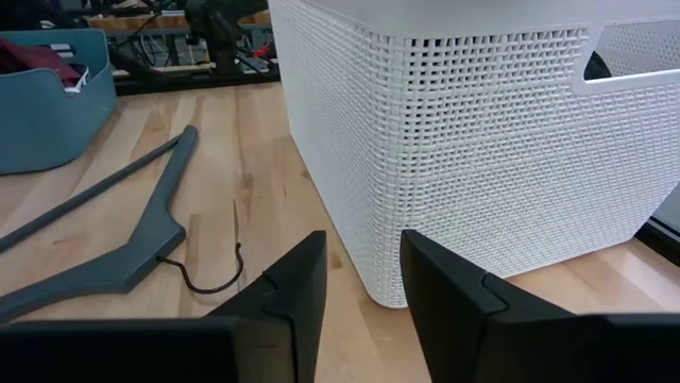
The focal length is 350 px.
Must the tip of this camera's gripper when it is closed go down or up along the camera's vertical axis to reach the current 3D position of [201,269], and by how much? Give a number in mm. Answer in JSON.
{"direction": "down", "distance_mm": 46}

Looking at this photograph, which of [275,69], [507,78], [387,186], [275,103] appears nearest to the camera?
[507,78]

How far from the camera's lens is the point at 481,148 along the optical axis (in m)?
0.182

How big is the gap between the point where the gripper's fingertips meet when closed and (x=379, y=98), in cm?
8.2

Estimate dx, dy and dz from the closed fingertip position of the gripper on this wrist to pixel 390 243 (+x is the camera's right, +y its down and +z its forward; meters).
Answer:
(0.020, 0.012, 0.100)

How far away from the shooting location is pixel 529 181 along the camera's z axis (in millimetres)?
210

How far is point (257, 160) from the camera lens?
44.0 centimetres

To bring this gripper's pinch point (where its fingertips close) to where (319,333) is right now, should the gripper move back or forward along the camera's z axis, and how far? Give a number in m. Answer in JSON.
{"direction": "back", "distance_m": 0.020}

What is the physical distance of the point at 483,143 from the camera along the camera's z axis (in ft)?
0.591

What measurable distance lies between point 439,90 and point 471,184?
0.066m

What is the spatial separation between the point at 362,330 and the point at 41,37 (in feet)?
2.248

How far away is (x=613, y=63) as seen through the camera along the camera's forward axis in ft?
1.034

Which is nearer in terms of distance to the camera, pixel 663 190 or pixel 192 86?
pixel 663 190

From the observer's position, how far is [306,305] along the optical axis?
70mm

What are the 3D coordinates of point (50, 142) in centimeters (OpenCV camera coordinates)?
(-36.4, -6.4, 42.9)

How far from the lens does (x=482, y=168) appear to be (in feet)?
0.627

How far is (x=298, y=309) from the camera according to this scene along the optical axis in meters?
0.062

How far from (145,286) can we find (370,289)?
179mm

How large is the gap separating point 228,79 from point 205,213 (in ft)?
1.311

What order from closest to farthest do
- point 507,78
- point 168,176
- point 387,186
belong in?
point 507,78 < point 387,186 < point 168,176

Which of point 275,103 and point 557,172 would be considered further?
point 275,103

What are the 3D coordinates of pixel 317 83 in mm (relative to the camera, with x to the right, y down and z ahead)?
(-17, -84, 266)

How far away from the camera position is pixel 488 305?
61 mm

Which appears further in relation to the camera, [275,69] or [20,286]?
[275,69]

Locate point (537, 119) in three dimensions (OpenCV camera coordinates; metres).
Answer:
(0.105, -0.039, 0.182)

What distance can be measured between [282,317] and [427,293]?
4.0cm

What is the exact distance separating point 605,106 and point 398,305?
177 millimetres
